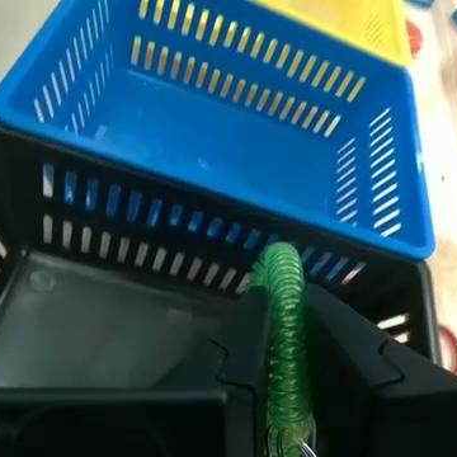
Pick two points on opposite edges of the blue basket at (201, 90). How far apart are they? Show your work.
True span ≈ 15.0 cm
Edge pixels: (38, 34), (420, 159)
Apparent span = √((420 - 38)² + (159 - 34)²) = 402 px
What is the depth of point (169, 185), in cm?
12.9
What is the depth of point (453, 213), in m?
0.256
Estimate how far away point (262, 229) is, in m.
0.141
